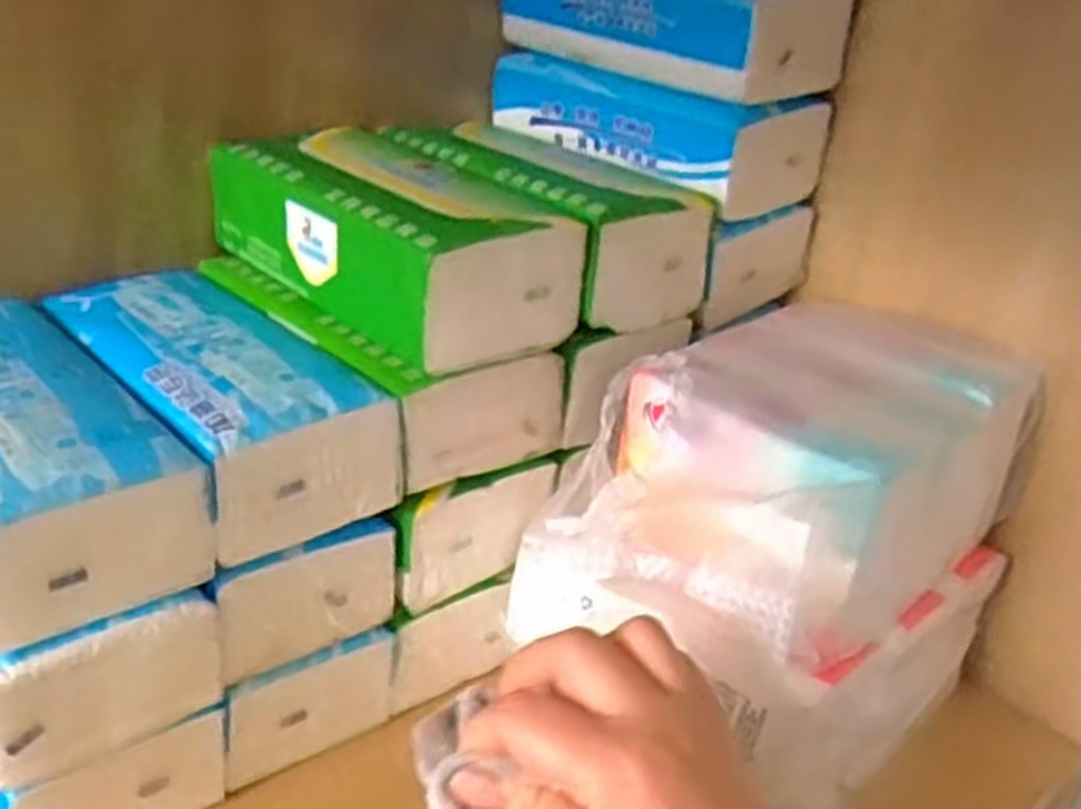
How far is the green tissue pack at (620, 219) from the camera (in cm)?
54.7
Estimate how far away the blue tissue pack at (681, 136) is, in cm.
60.0
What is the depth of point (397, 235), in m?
0.469
